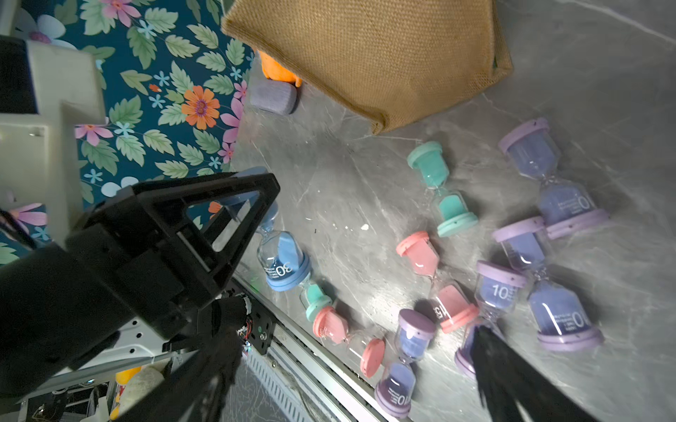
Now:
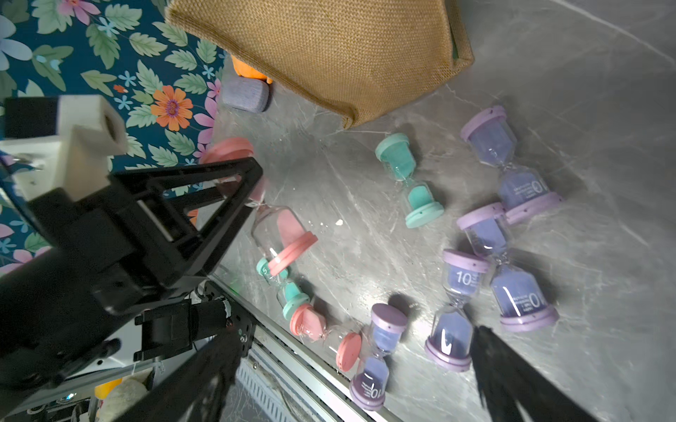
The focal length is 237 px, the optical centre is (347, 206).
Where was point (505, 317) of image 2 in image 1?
[543, 334]
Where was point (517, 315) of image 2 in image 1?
[557, 334]
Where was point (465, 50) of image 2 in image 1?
[505, 59]
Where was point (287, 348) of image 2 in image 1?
[307, 349]
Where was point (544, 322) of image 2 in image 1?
[588, 343]
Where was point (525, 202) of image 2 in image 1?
[570, 217]
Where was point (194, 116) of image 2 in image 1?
[221, 116]
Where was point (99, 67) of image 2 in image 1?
[137, 67]
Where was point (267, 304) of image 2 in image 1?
[287, 303]
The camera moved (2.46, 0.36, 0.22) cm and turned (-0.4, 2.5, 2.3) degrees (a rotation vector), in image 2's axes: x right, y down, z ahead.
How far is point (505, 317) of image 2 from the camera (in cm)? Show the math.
Same point in image 1: (543, 334)
Lens distortion: small, but non-square pixels can throw off triangulation
Estimated depth ≈ 20.7 cm
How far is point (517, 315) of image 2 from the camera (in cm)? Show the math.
Same point in image 1: (557, 334)
Lens distortion: small, but non-square pixels can throw off triangulation
Estimated depth ≈ 19.7 cm
